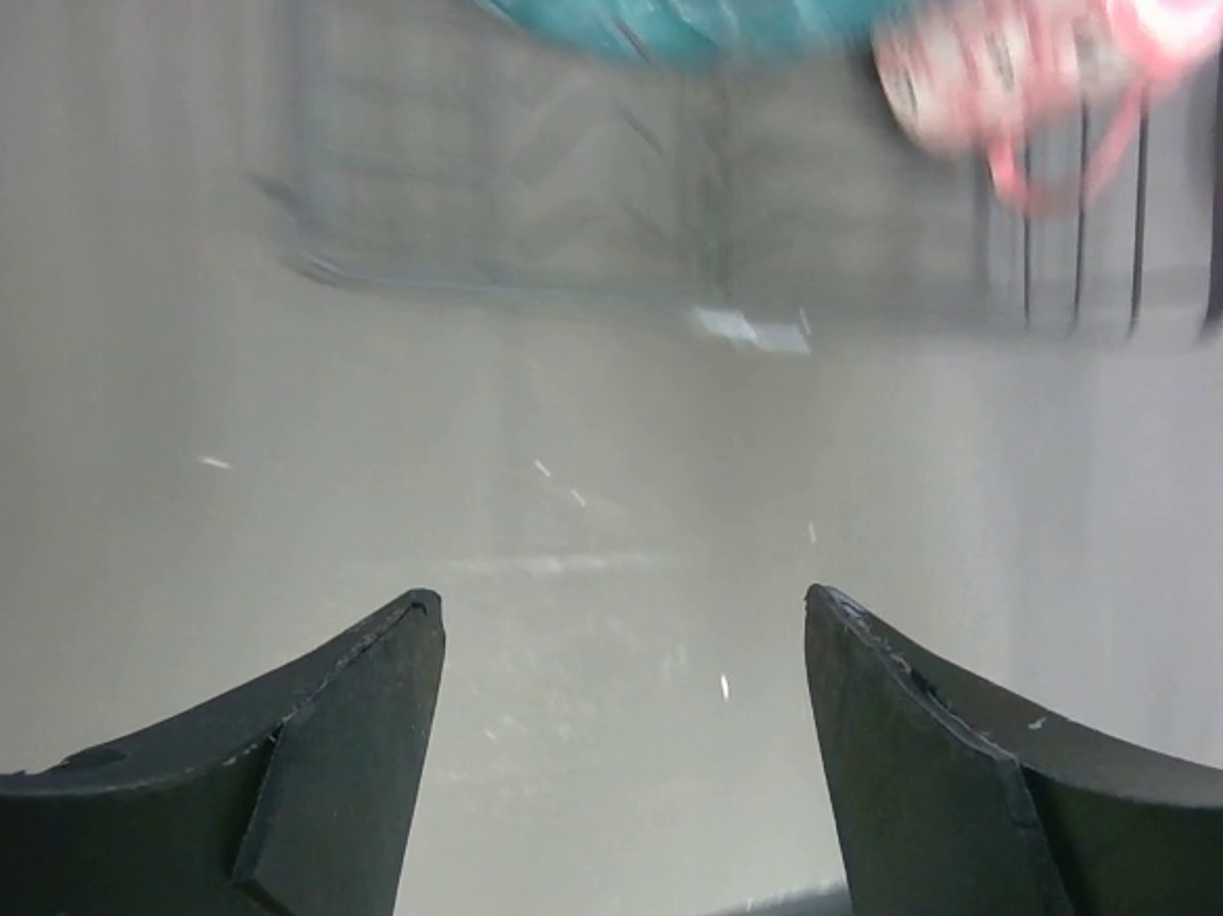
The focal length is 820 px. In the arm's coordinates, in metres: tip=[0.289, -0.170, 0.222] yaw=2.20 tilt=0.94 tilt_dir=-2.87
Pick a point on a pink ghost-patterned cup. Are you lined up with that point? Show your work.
Pink ghost-patterned cup: at (977, 72)
Where the gripper would land if it went straight down: (410, 543)
Error right in the image ≈ 0.227 m
Error up in the image ≈ 0.201 m
Image right, in the arm's axes = (cos(yaw), sin(yaw)) = (cos(2.20), sin(2.20)) = (-0.589, 0.808)
Image up, in the arm's axes = (-sin(yaw), cos(yaw)) = (-0.808, -0.589)
Move = error right × image right + error up × image up = 0.227 × (-0.589, 0.808) + 0.201 × (-0.808, -0.589) = (-0.296, 0.065) m
Target = tip + move = (0.289, -0.170) + (-0.296, 0.065) = (-0.007, -0.105) m
Length of the move = √((-0.296)² + 0.065²) = 0.303 m
Lined up (within 0.02 m)? 0.303 ≥ 0.02, so no
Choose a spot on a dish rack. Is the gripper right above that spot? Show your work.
Dish rack: at (475, 157)
Where the gripper would land if it went straight down: (410, 543)
Error right in the image ≈ 0.026 m
Error up in the image ≈ 0.158 m
Image right, in the arm's axes = (cos(yaw), sin(yaw)) = (cos(2.20), sin(2.20)) = (-0.589, 0.808)
Image up, in the arm's axes = (-sin(yaw), cos(yaw)) = (-0.808, -0.589)
Move = error right × image right + error up × image up = 0.026 × (-0.589, 0.808) + 0.158 × (-0.808, -0.589) = (-0.143, -0.072) m
Target = tip + move = (0.289, -0.170) + (-0.143, -0.072) = (0.146, -0.242) m
Length of the move = √((-0.143)² + (-0.072)²) = 0.160 m
Lined up (within 0.02 m)? 0.160 ≥ 0.02, so no
